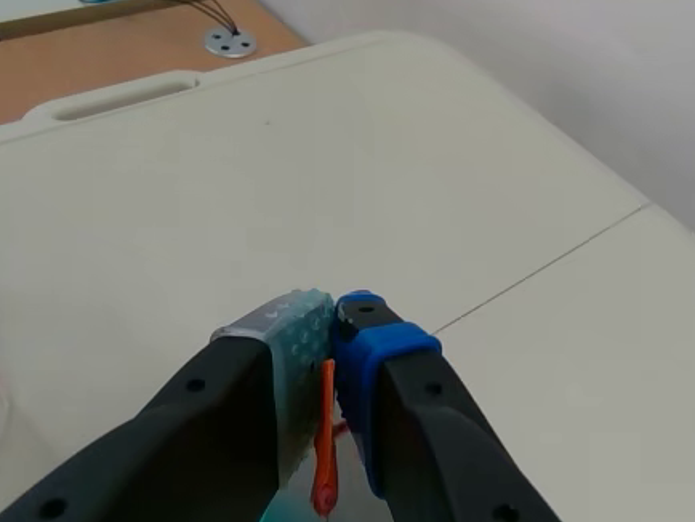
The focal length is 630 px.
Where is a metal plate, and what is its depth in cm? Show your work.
Pixel: (221, 44)
Endpoints: (203, 39), (257, 48)
Span in the image = sqrt((257 - 203)^2 + (48 - 39)^2) = 55 px
Physical span ≈ 7.5 cm
Depth = focal length * physical span / span in the image = 630 * 7.5 / 55 = 85.9 cm
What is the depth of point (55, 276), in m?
0.330
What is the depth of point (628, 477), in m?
0.314
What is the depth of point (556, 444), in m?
0.319
